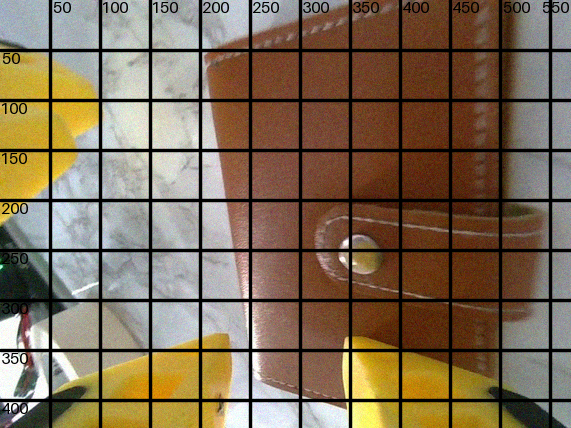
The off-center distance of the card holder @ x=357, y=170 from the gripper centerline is 15 mm to the right.
